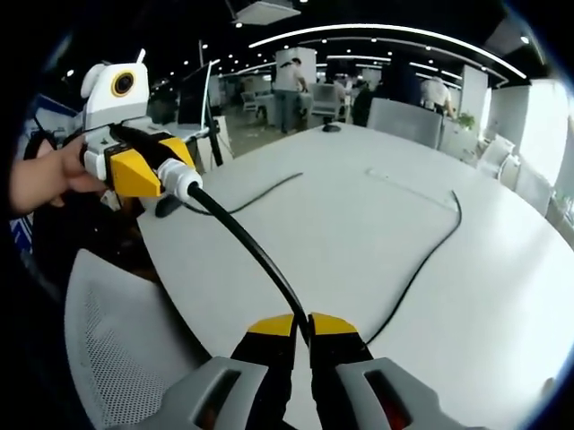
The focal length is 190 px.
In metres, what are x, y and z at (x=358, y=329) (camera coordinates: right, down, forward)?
(0.084, 0.145, 0.218)

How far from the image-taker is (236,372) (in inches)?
1.89

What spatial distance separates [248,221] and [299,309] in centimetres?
30.5

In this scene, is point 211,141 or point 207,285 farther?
point 211,141

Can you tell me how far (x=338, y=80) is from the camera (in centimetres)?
268.8

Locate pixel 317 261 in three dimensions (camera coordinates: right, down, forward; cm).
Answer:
(3.6, 6.5, 31.1)

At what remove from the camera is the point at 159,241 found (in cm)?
35.5

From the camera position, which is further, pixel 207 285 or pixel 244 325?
pixel 207 285

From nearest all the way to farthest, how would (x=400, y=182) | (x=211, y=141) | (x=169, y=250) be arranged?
1. (x=169, y=250)
2. (x=400, y=182)
3. (x=211, y=141)

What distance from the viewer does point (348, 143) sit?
75.4 centimetres

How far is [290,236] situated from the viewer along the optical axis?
1.165 feet

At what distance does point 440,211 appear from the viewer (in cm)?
39.2

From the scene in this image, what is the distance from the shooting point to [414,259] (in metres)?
0.295

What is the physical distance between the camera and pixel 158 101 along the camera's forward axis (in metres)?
2.917

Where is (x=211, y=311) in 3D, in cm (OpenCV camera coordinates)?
(-12.8, 13.4, 24.3)

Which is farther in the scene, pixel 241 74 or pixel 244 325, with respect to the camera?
pixel 241 74

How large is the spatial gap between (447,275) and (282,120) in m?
3.754

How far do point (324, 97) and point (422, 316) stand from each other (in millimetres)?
3054

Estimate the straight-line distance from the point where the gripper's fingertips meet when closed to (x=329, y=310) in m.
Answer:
0.140

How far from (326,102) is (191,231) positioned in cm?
289.7

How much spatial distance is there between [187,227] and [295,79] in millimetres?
3390

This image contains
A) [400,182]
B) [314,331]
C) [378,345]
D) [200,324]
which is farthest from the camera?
[400,182]

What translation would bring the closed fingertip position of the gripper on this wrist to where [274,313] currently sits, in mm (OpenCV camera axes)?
(-34, 66, 119)

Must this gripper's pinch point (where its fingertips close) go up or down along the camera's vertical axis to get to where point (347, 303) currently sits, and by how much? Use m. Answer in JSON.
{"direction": "down", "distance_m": 0.055}

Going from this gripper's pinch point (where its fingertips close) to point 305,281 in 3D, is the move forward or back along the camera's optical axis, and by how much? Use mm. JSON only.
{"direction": "forward", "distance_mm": 156}

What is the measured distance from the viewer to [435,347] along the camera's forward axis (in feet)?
0.561

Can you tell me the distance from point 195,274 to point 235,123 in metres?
4.779
